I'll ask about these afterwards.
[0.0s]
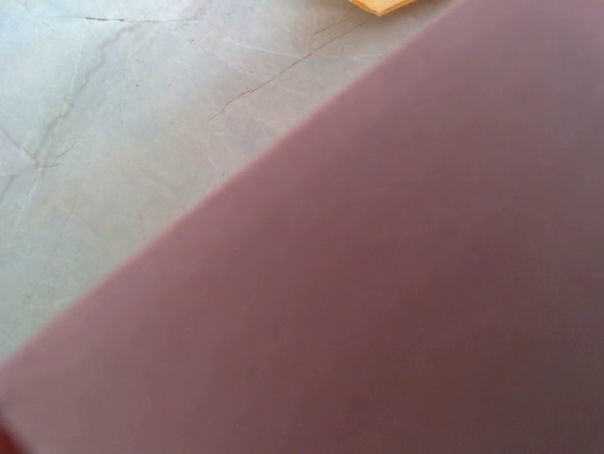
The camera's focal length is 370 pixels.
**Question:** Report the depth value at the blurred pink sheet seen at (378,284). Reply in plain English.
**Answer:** The blurred pink sheet seen at (378,284) sits 116 mm from the camera.

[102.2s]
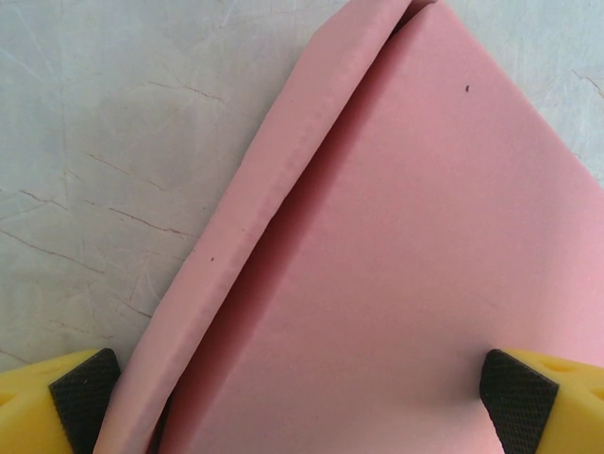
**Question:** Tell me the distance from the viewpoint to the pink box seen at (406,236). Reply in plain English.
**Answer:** From the lens, the pink box seen at (406,236) is about 78 mm away.

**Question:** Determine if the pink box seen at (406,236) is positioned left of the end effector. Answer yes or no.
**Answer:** no

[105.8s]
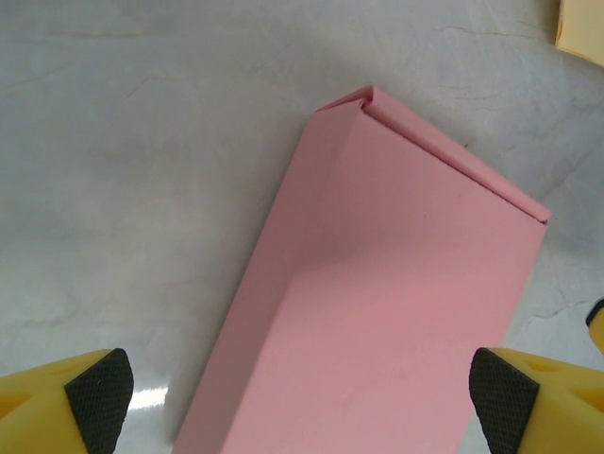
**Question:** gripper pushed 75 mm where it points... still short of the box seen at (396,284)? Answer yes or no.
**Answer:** no

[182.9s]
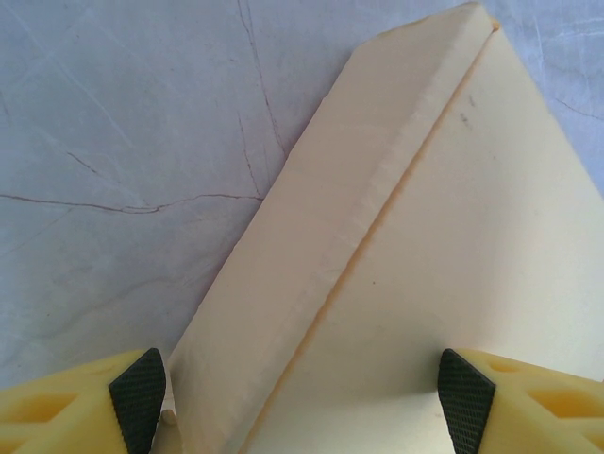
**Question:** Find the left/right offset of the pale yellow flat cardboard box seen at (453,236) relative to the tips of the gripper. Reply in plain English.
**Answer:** The left-right offset of the pale yellow flat cardboard box seen at (453,236) with respect to the end effector is 34 mm to the right.

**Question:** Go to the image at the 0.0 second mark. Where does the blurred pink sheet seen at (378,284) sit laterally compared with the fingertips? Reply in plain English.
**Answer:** The off-center distance of the blurred pink sheet seen at (378,284) from the gripper centerline is 25 mm to the right.

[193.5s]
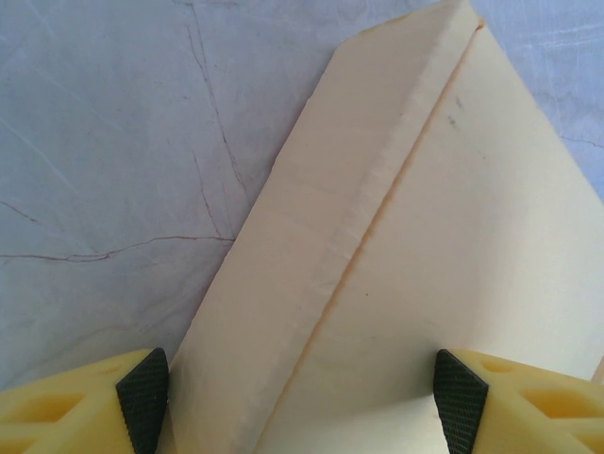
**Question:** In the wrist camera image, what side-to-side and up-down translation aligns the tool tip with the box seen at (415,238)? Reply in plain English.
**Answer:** The alignment correction needed for the box seen at (415,238) in the gripper frame is 24 mm to the right and 37 mm up.

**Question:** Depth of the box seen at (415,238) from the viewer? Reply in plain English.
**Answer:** Along the camera's viewing axis, the box seen at (415,238) is 76 mm out.

